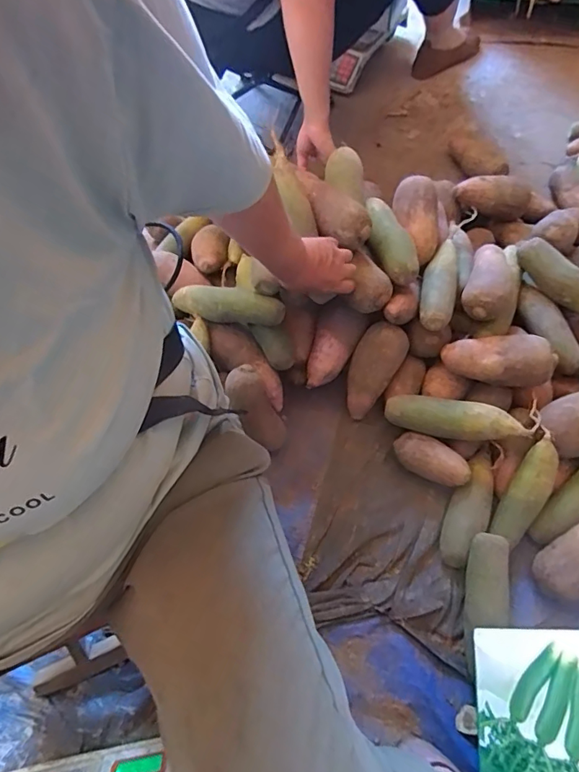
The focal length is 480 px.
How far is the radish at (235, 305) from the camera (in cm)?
75.2
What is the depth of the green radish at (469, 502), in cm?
72.9
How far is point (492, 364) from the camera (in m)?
0.699
